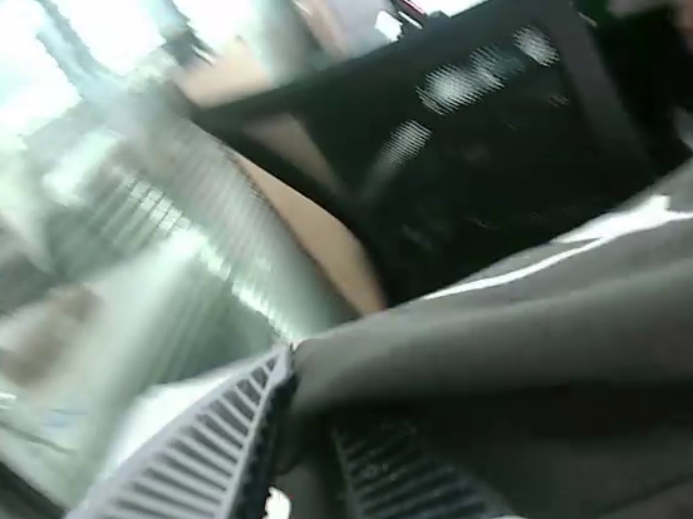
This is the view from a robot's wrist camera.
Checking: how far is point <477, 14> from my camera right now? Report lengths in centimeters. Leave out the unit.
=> 43.2
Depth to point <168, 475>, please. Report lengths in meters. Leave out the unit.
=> 0.088
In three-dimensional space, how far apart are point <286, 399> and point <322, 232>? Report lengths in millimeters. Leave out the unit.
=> 916
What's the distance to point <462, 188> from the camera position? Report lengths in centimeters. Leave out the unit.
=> 63.5
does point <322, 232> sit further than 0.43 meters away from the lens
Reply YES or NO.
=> YES
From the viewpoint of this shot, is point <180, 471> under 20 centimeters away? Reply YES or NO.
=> YES
